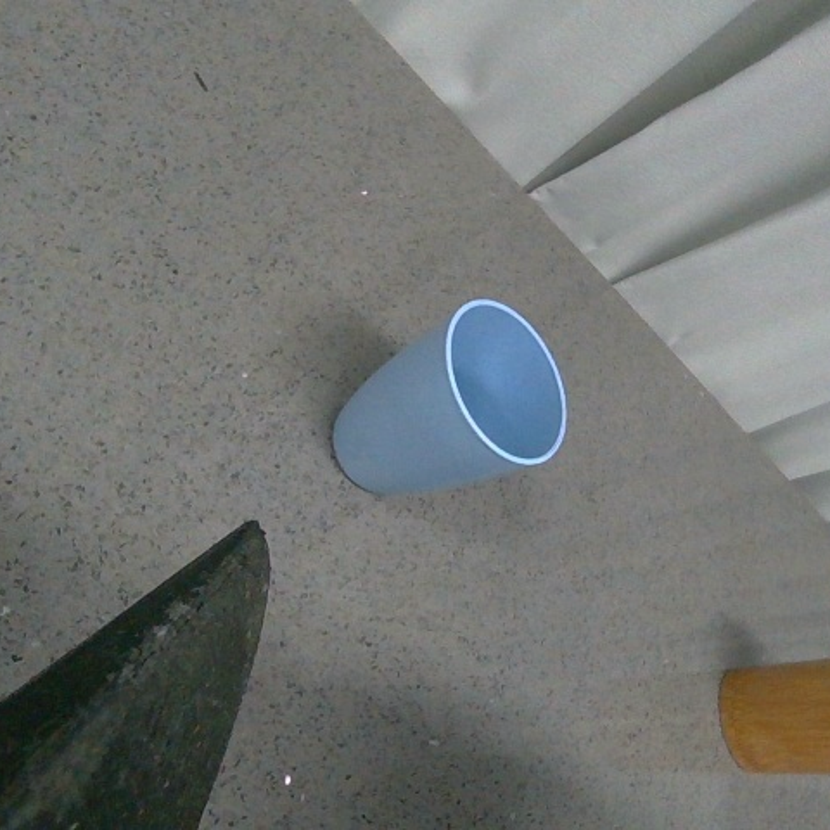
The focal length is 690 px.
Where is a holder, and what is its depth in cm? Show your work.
Location: (803, 715)
Endpoints: (810, 661), (810, 773)
Size in the image = 773 - 661 = 112 px
Physical size ~ 7.9 cm
Distance = focal length * physical size / size in the image = 690 * 7.9 / 112 = 48.7 cm
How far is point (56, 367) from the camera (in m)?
0.274
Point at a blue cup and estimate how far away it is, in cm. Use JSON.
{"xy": [453, 403], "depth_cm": 28.3}
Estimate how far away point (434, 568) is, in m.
0.386
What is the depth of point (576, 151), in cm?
57.4
